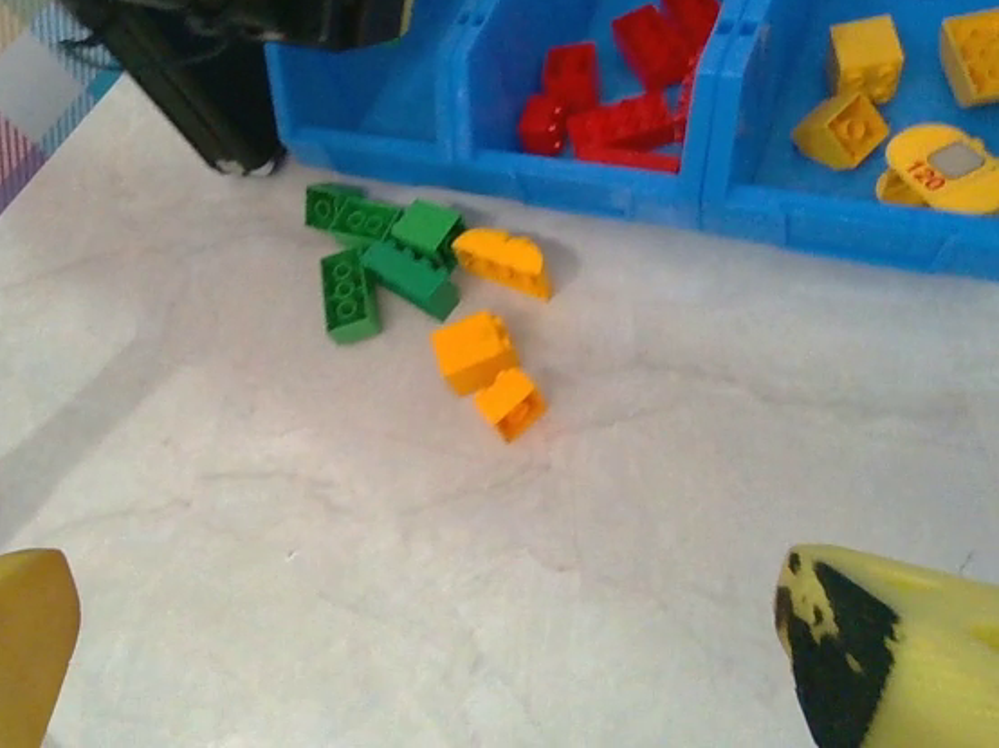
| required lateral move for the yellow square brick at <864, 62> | right |
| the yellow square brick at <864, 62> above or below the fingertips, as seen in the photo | above |
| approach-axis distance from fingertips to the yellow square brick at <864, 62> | 36cm |
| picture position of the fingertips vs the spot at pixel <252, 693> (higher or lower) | higher |
